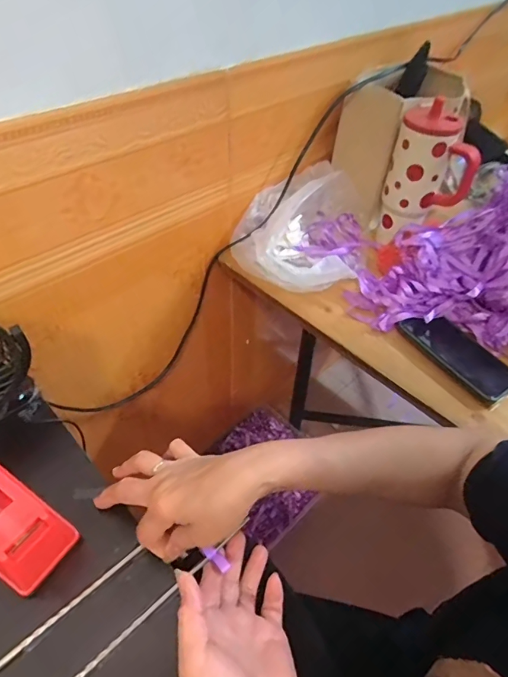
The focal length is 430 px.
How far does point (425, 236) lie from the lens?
0.696 meters

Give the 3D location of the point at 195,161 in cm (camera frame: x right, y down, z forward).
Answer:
(-8.2, -25.1, 61.8)

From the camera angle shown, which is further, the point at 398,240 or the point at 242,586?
the point at 398,240

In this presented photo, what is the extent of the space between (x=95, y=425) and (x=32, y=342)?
0.243 meters

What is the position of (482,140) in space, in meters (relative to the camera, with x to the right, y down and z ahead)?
(0.546, -0.472, 1.020)

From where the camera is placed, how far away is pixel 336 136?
0.779 metres

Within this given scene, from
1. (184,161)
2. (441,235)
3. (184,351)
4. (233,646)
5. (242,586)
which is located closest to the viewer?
(233,646)

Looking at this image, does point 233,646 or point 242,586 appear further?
point 242,586

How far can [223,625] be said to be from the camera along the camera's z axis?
1.118 feet

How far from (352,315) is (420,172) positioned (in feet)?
0.790

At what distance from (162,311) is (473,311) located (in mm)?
496

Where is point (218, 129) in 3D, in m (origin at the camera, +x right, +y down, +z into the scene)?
(-0.050, -0.296, 0.616)

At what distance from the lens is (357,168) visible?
29.84 inches

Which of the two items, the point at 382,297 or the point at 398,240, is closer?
the point at 382,297

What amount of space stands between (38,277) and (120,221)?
0.127 metres

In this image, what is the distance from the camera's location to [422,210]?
704 mm

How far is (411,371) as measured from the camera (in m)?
0.584

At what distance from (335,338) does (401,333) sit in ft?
0.323

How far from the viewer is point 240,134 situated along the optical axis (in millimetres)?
654

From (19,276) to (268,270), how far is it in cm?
34.0

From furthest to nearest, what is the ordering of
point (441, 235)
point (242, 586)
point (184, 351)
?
point (184, 351), point (441, 235), point (242, 586)

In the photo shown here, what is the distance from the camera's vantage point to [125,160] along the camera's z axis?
0.538 meters

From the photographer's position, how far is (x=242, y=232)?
2.432 feet
